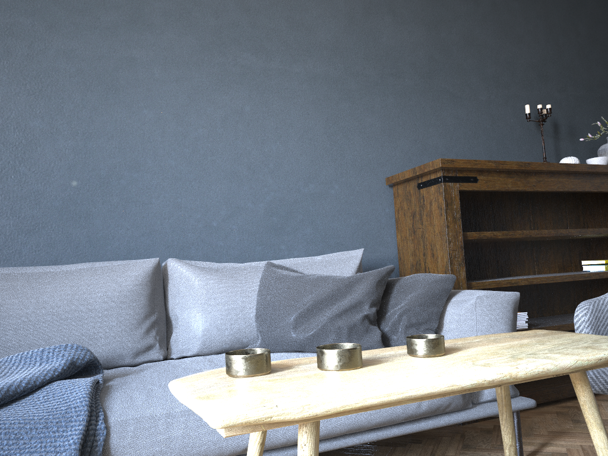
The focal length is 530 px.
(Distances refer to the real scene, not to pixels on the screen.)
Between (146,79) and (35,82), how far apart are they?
0.44m

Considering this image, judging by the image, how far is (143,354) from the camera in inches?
73.5

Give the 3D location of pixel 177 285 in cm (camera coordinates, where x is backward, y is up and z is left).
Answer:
(-200, -19, 48)

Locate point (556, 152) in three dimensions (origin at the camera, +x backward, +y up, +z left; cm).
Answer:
(-326, 52, -156)

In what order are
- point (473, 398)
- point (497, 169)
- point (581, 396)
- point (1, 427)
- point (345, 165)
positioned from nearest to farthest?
1. point (581, 396)
2. point (1, 427)
3. point (473, 398)
4. point (497, 169)
5. point (345, 165)

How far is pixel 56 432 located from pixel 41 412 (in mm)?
79

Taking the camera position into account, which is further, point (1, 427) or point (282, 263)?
point (282, 263)

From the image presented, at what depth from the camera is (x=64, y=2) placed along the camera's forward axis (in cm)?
221

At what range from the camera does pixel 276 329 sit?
183 cm

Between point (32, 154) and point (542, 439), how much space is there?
2304 millimetres

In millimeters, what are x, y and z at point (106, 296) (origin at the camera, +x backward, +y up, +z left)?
(-1815, -207, 680)

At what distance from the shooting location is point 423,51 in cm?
293

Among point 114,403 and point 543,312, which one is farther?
point 543,312

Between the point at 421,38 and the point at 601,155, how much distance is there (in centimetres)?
128

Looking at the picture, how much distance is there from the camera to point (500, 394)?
1.04 metres

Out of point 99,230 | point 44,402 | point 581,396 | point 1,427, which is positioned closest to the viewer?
point 581,396

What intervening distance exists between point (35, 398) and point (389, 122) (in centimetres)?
211

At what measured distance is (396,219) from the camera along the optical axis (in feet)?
8.93

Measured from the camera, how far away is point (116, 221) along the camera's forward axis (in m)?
2.21

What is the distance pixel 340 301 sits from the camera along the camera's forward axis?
72.1 inches

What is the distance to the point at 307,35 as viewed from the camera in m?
2.65

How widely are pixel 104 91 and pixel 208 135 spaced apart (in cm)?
47

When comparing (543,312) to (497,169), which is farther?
(543,312)
